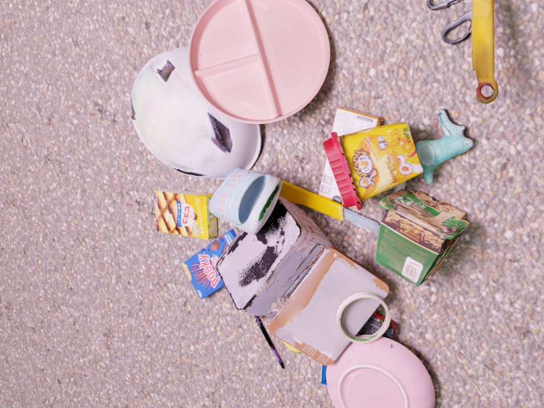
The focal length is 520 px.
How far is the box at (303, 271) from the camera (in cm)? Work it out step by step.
Opposite edges: (241, 232), (357, 334)
Actual span ≈ 25.5 cm
Span in pixels = sqrt((357 - 241)^2 + (334 - 232)^2) = 154 px
Distance from the camera = focal length * actual span / span in pixels = 520 * 25.5 / 154 = 86.1 cm
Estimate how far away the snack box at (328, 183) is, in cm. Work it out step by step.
Opposite edges: (361, 112), (326, 197)
Actual span ≈ 15.0 cm
Span in pixels = sqrt((361 - 326)^2 + (197 - 112)^2) = 92 px
Distance from the camera = focal length * actual span / span in pixels = 520 * 15.0 / 92 = 84.8 cm
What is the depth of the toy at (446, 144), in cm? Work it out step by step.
Opposite edges: (421, 164), (465, 127)
Actual span ≈ 8.6 cm
Span in pixels = sqrt((465 - 421)^2 + (164 - 127)^2) = 57 px
Distance from the camera = focal length * actual span / span in pixels = 520 * 8.6 / 57 = 78.5 cm
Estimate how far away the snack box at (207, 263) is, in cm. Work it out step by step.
Opposite edges: (183, 269), (236, 233)
Actual span ≈ 12.6 cm
Span in pixels = sqrt((236 - 183)^2 + (269 - 233)^2) = 64 px
Distance from the camera = focal length * actual span / span in pixels = 520 * 12.6 / 64 = 102.4 cm
